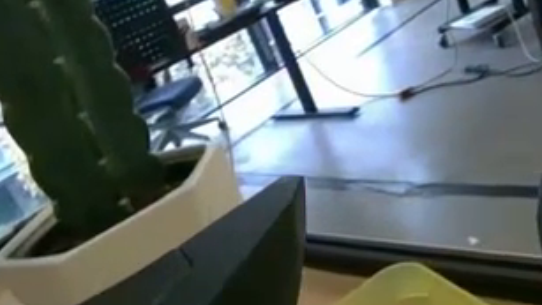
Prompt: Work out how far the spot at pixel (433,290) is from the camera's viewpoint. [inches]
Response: 11.0 in

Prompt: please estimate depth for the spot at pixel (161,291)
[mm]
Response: 67 mm

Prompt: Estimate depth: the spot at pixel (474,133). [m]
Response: 2.104 m

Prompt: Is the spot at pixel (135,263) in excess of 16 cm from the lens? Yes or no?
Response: Yes

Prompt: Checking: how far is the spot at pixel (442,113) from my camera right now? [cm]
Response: 234.8 cm

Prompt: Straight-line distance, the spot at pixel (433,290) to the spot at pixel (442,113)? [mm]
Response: 2180 mm

